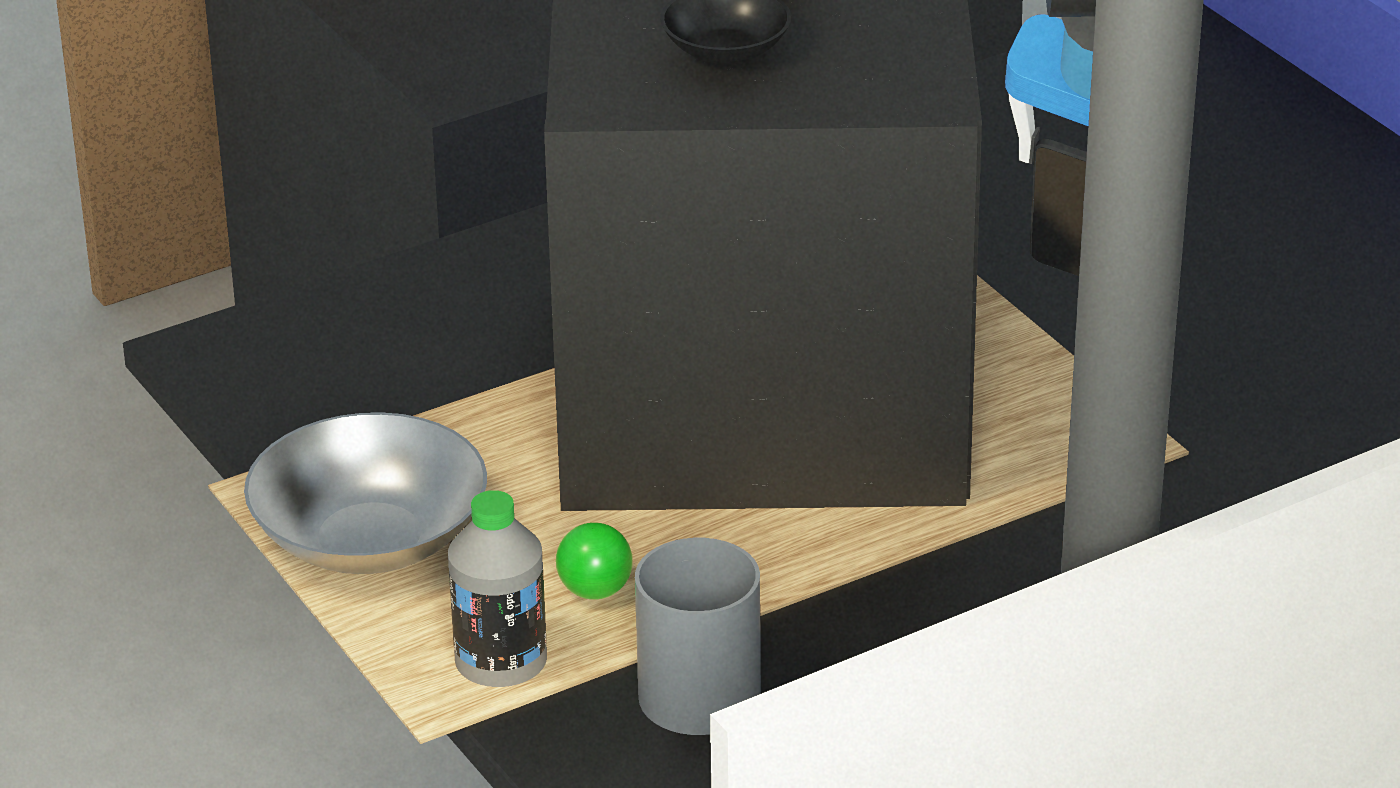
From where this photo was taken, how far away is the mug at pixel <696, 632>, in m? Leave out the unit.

2.7

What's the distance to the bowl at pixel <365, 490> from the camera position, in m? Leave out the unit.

3.0

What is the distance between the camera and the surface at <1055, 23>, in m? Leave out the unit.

2.7

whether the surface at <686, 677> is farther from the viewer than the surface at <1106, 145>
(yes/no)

yes

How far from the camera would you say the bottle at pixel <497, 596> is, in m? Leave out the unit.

2.8

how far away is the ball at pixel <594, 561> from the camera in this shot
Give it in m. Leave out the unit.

2.8

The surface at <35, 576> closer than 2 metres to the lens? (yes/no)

no

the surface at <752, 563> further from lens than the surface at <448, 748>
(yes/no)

no

